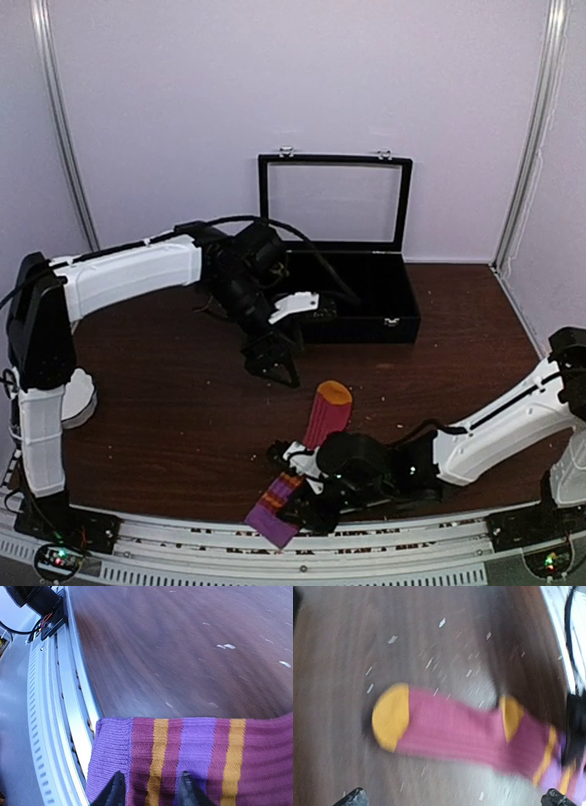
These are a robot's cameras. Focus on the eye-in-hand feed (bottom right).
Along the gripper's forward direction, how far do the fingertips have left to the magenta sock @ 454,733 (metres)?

0.132 m along the approach axis.

